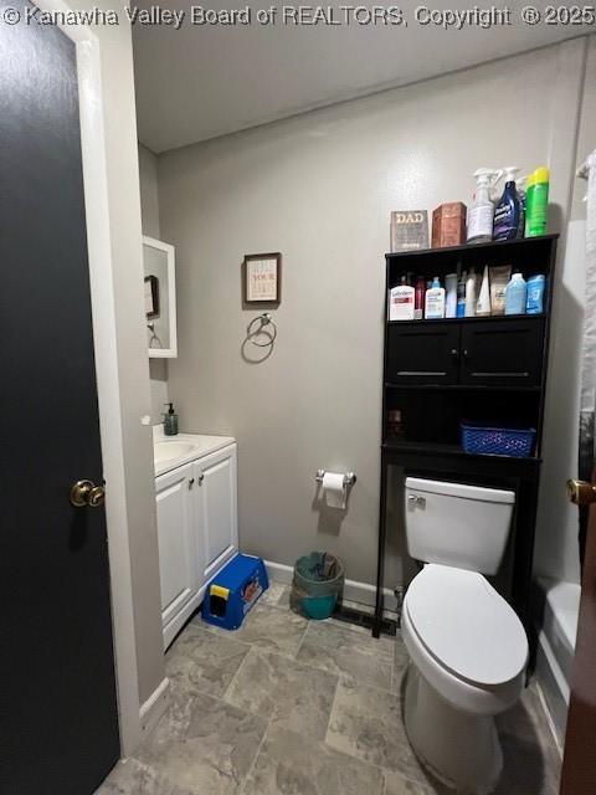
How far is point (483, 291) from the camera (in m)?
1.33
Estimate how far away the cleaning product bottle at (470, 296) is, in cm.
135.1
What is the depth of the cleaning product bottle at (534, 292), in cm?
122.1
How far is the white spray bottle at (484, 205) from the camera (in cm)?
126.7
